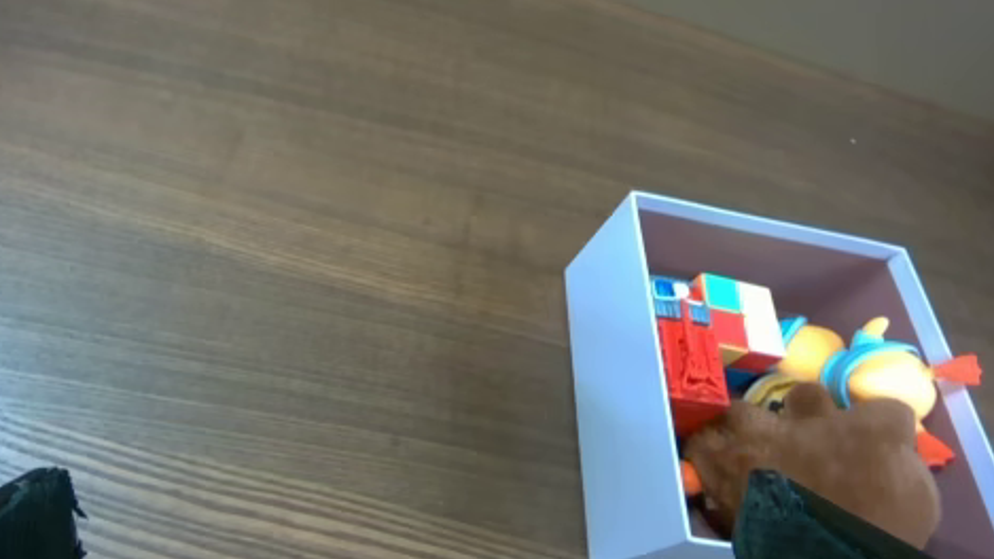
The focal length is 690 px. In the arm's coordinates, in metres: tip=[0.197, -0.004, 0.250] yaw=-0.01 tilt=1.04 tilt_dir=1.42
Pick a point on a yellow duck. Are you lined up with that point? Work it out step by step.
Yellow duck: at (867, 371)
Spot straight below the gripper: below the picture
Offset right in the picture ≈ 0.310 m
Offset up in the picture ≈ 0.132 m
Picture right, in the arm's axes = (cos(yaw), sin(yaw)) = (cos(-0.01), sin(-0.01)) = (1.000, -0.010)
Picture up, in the arm's axes = (-sin(yaw), cos(yaw)) = (0.010, 1.000)
Move = offset right × picture right + offset up × picture up = 0.310 × (1.000, -0.010) + 0.132 × (0.010, 1.000) = (0.311, 0.129) m
New position = tip + move = (0.197, -0.004) + (0.311, 0.129) = (0.508, 0.125) m
Distance to move = √(0.311² + 0.129²) = 0.337 m
Lined up (within 0.02 m)? 0.337 ≥ 0.02, so no
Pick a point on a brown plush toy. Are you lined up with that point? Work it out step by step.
Brown plush toy: at (840, 449)
Spot straight below the gripper: below the picture
Offset right in the picture ≈ 0.267 m
Offset up in the picture ≈ 0.083 m
Picture right, in the arm's axes = (cos(yaw), sin(yaw)) = (cos(-0.01), sin(-0.01)) = (1.000, -0.010)
Picture up, in the arm's axes = (-sin(yaw), cos(yaw)) = (0.010, 1.000)
Move = offset right × picture right + offset up × picture up = 0.267 × (1.000, -0.010) + 0.083 × (0.010, 1.000) = (0.268, 0.080) m
New position = tip + move = (0.197, -0.004) + (0.268, 0.080) = (0.465, 0.076) m
Distance to move = √(0.268² + 0.080²) = 0.280 m
Lined up (within 0.02 m)? 0.280 ≥ 0.02, so no
